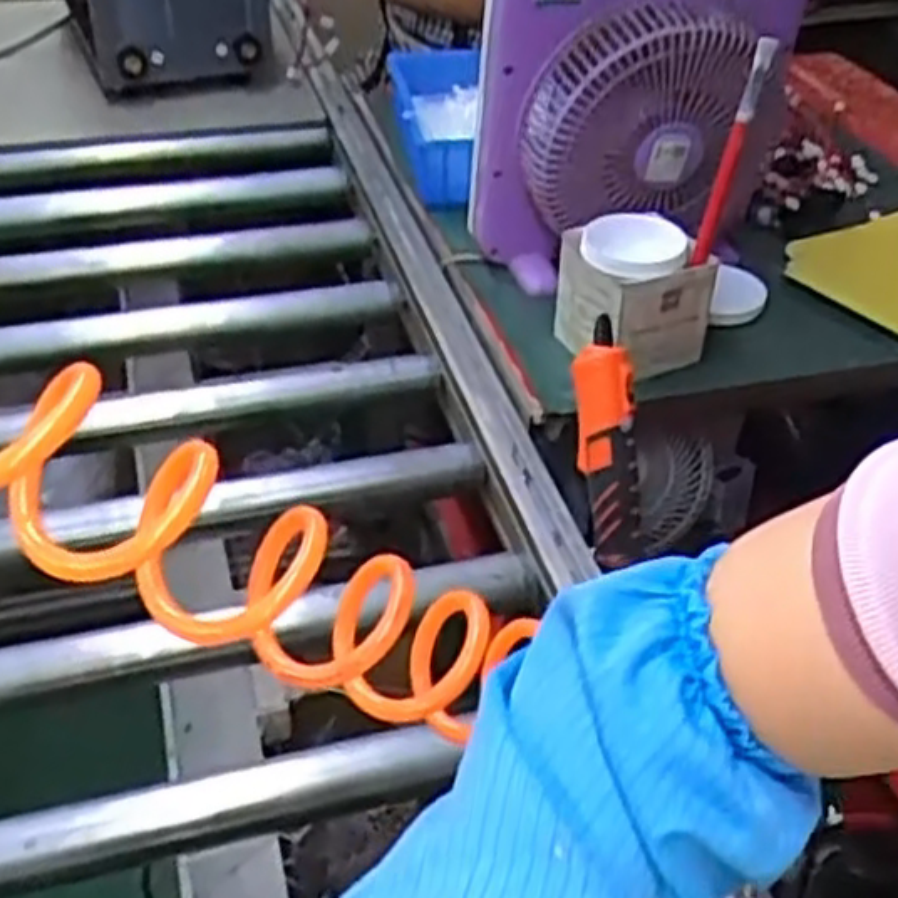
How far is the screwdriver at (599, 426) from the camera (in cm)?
93.6
